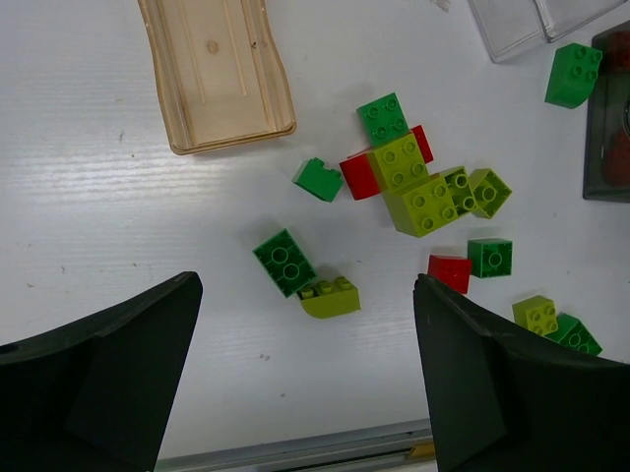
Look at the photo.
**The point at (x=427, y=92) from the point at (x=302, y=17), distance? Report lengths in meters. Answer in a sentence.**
Measured in 3D, the distance from the point at (x=427, y=92) to the point at (x=302, y=17) is 0.121 m.

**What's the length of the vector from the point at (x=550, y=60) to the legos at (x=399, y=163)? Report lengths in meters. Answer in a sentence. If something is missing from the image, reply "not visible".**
From the point at (x=550, y=60) to the legos at (x=399, y=163) it is 0.212 m.

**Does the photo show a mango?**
no

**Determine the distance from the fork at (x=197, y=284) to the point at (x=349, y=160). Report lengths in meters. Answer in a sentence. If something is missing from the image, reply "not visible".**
not visible

